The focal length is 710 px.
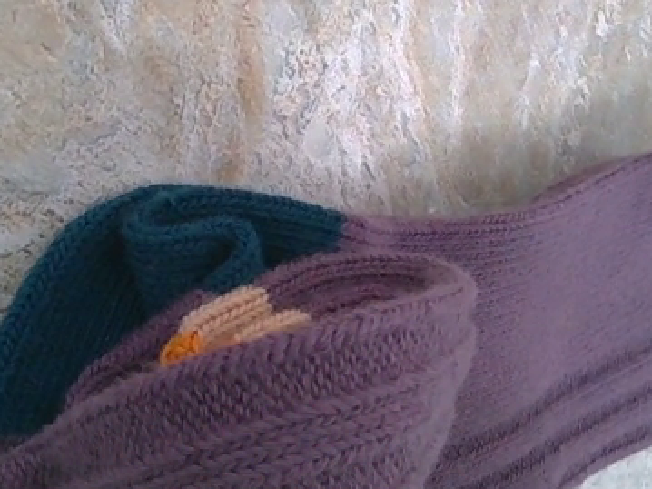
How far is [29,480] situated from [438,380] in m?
0.05

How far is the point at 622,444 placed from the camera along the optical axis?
0.17 metres

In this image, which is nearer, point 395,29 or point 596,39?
point 395,29

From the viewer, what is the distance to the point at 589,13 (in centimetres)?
16.1

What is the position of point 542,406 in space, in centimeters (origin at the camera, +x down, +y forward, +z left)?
(3.4, 15.0, -4.5)

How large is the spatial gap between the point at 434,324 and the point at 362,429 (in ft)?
0.05

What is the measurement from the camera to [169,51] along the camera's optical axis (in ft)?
0.33

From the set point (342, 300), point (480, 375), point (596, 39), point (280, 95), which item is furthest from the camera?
point (596, 39)

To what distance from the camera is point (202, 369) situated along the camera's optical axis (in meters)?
0.07

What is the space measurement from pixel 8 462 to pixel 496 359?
8.9 centimetres

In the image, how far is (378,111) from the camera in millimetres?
127

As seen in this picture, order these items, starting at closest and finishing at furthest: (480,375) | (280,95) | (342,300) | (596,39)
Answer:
(342,300), (280,95), (480,375), (596,39)

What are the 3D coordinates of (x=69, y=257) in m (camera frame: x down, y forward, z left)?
(0.002, 0.092, 0.034)

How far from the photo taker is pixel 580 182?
141mm

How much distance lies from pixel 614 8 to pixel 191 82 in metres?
0.11

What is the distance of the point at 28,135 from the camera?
9.0 centimetres

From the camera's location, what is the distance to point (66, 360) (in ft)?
0.30

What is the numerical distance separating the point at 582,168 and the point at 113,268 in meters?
0.12

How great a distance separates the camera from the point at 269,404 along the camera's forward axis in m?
0.07

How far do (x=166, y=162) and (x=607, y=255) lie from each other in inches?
3.72

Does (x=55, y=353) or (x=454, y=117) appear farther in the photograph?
(x=454, y=117)

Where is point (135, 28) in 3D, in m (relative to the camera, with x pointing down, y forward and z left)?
(-0.029, 0.097, 0.026)

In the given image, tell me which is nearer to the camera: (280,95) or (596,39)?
(280,95)
